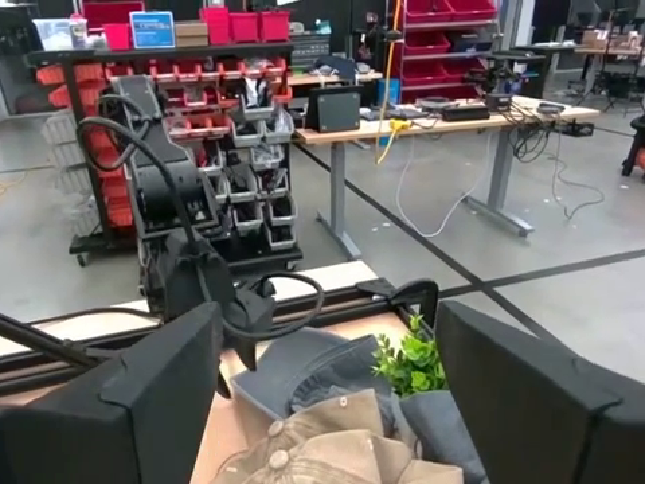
**distance the spot at (x=241, y=141) and the spot at (x=336, y=88)
In meters, please.**
0.59 m

**depth of the spot at (x=574, y=148)
In meters, please.**
4.69 m

**So how far away from us is the spot at (x=241, y=141) in this picture? In meters, please.**
2.20 m

**Could you figure out which of the spot at (x=552, y=311) and the spot at (x=523, y=413) is farther away?**
the spot at (x=552, y=311)

**is the spot at (x=367, y=162) more distant from the lens than the spot at (x=336, y=88)**
yes

